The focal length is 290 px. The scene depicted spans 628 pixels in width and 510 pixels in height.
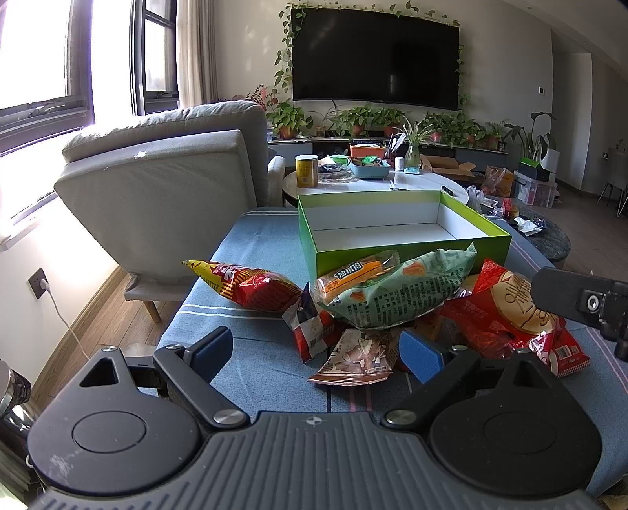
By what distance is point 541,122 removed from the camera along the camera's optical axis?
90.53 inches

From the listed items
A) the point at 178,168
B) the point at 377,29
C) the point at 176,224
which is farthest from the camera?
the point at 377,29

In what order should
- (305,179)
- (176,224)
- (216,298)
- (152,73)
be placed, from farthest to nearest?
(152,73)
(305,179)
(176,224)
(216,298)

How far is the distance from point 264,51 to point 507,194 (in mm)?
2641

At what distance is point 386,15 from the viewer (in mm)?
1891

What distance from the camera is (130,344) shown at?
93.0cm

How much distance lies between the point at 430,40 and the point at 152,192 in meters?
2.774

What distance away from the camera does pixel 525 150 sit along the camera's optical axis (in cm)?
239.7

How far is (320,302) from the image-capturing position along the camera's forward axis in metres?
0.281

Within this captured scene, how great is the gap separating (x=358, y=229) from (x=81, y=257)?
1225 millimetres

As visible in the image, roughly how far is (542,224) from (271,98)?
7.391ft

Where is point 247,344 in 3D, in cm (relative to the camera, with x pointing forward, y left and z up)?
(28.6, 6.7, -8.4)

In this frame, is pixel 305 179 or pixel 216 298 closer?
pixel 216 298

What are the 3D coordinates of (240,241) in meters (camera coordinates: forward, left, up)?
(0.486, 0.124, 0.034)

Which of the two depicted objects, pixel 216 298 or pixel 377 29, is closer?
pixel 216 298

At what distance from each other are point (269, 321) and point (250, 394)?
9.7 cm

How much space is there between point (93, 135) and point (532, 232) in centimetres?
148.0

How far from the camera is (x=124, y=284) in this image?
1.269 m

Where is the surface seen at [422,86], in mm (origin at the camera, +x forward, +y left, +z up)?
(2260, -1016, 1632)

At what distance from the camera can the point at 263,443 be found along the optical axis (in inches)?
2.01

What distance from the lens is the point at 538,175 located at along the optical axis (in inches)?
82.01

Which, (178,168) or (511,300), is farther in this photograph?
(178,168)

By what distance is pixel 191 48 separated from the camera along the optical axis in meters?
1.717
